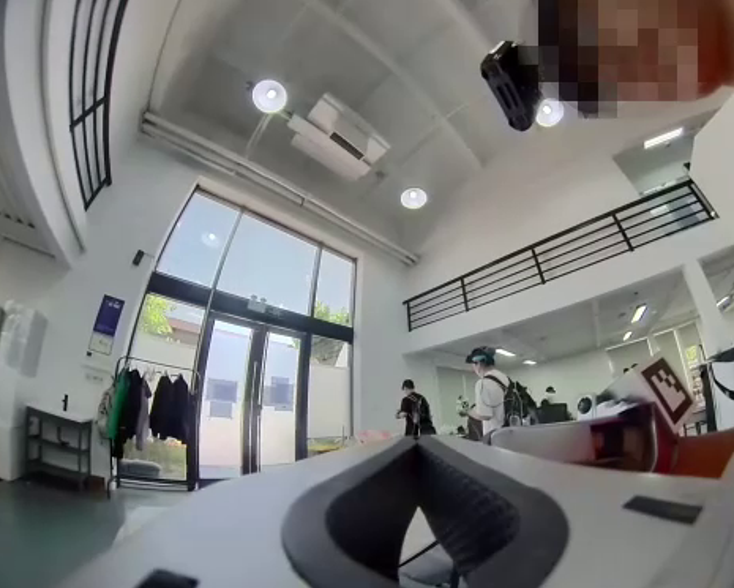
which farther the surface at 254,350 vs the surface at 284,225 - The surface at 284,225
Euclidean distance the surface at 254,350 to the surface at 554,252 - 4.54 m
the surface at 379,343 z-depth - 4.22 m
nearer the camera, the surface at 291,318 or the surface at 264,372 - The surface at 264,372
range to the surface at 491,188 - 4.06 m
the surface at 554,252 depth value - 2.89 m
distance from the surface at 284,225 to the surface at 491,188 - 3.85 m
